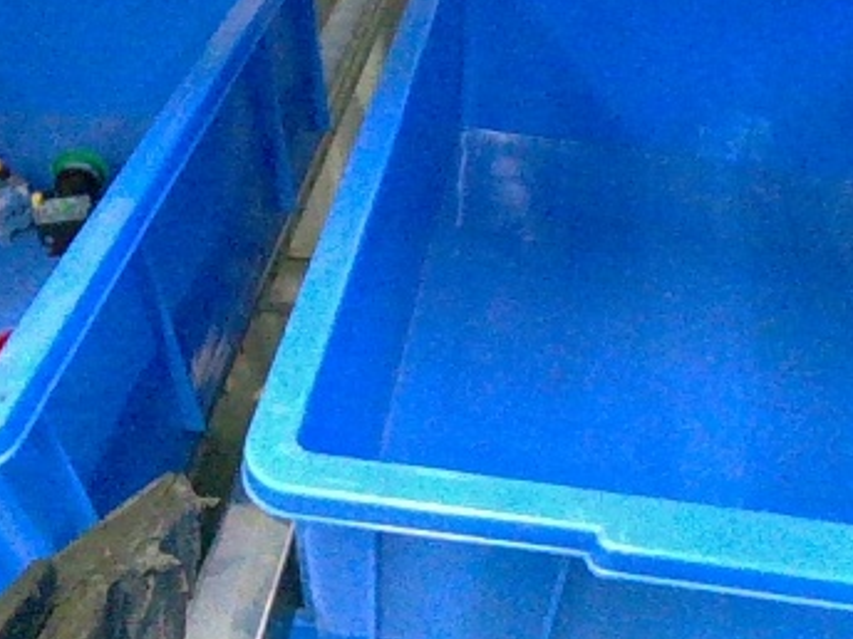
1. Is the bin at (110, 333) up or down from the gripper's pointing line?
down
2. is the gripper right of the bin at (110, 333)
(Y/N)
Y
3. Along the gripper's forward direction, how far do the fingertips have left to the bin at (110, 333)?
around 26.8 cm
